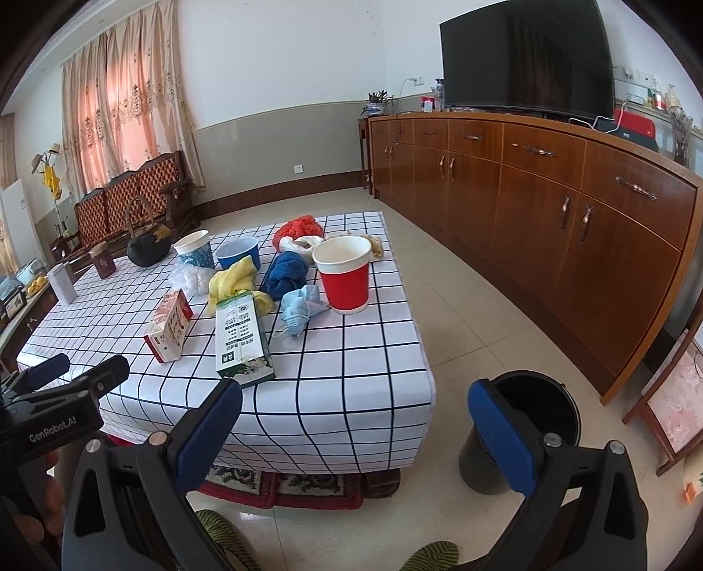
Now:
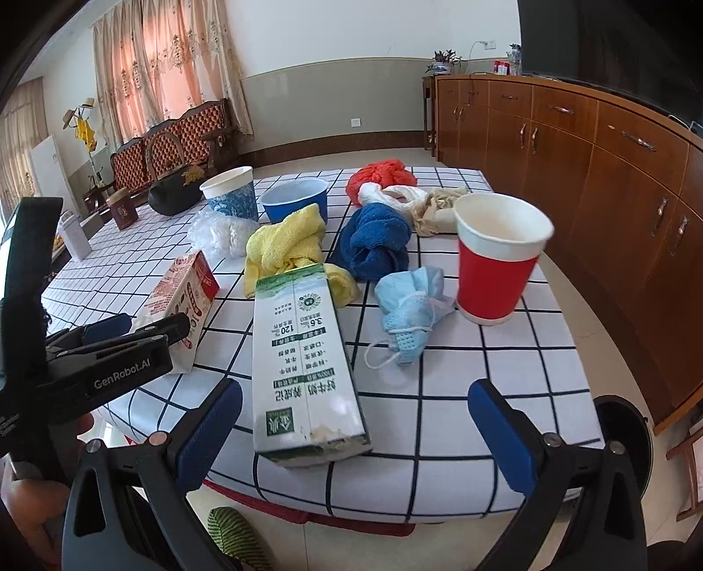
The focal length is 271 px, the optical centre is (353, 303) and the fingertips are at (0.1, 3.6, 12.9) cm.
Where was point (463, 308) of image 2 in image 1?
[332, 306]
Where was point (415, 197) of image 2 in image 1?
[315, 243]
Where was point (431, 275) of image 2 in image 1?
[309, 289]
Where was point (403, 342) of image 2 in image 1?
[289, 323]
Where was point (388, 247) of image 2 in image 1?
[290, 278]
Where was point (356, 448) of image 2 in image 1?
[264, 369]
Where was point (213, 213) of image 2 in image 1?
[185, 265]
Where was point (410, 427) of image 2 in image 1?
[296, 366]
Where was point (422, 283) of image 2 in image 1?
[303, 293]
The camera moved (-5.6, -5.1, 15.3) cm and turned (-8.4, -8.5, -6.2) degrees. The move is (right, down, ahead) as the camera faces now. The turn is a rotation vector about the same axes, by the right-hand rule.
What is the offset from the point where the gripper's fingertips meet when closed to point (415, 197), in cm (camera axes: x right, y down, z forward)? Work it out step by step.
In image 1: (315, 243)
Lens distortion: too large to triangulate
Estimated depth ≈ 29.8 cm
Right of the camera ≈ 7.4 cm
Down from the camera ≈ -12.5 cm
From the fingertips = (right, down, depth) − fingertips = (7.4, -12.5, 29.8) − (0.1, 3.6, 12.9) = (7.3, -16.1, 16.9) cm
Would the fingertips close on that exact spot? no
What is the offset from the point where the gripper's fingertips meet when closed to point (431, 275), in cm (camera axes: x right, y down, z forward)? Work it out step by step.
In image 1: (309, 289)
Lens distortion: small
Without the rotation = (309, 289) rotated by (8.4, 8.5, 6.2) degrees = (353, 246)
Parallax in x = 353 − 431 = -78 px
Pixels from centre = 353 − 353 = 0 px
Depth = (focal length × move right − pixels from centre × move ahead) / parallax = (271 × (-5.6) − 0 × 15.3) / (-78) = (-1517.6 − 0) / (-78) = -1517.6 / (-78) = 19.5 cm
Right of the camera ≈ 5.8 cm
Down from the camera ≈ -2.1 cm
From the fingertips = (right, down, depth) − fingertips = (5.8, -2.1, 19.5) − (0.1, 3.6, 12.9) = (5.7, -5.7, 6.6) cm
Would the fingertips close on that exact spot? no
